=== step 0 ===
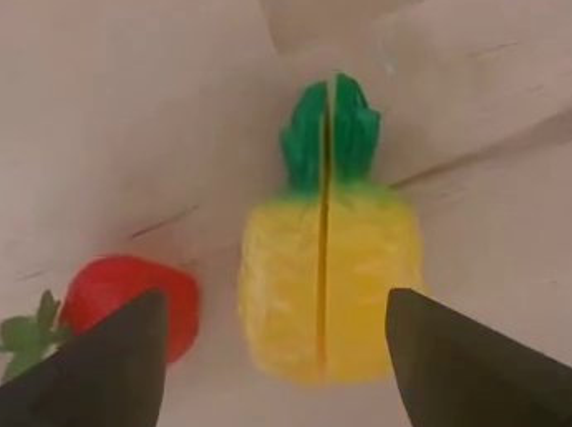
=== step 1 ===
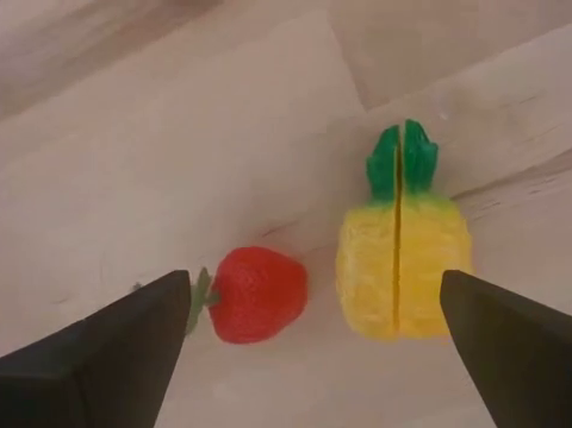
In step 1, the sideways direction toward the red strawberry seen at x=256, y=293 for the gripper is left.
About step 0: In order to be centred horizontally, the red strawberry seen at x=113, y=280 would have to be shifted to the right.
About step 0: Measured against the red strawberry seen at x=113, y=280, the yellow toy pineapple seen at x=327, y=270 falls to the right in the image.
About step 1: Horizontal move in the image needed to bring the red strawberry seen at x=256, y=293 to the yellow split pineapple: right.
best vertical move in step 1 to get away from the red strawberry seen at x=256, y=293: up
